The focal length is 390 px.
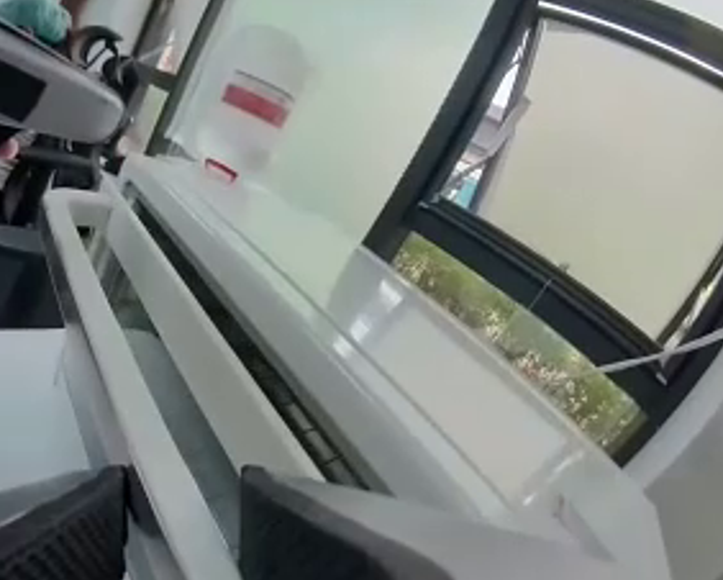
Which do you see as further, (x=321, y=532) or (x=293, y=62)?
(x=293, y=62)

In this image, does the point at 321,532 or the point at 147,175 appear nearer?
the point at 321,532

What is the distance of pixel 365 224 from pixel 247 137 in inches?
21.39

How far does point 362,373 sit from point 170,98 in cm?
257.7

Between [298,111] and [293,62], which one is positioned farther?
[298,111]

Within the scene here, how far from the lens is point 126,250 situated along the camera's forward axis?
153 millimetres

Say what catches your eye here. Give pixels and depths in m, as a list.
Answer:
- door handle (137, 409): 0.098 m

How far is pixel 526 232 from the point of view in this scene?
127.5cm

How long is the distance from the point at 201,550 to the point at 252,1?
2379 mm

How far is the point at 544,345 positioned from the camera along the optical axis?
45.33 inches

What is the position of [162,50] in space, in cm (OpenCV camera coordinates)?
(-126.1, -174.6, 222.5)

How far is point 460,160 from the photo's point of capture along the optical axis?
126.1 cm

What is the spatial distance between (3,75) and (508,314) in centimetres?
125.3

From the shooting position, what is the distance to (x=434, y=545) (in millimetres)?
70

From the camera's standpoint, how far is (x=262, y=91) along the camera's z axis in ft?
3.212

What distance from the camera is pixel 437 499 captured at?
0.134 metres

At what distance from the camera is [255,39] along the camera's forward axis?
0.952 metres

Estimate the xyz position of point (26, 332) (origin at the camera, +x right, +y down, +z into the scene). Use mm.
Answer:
(-380, 56, 335)
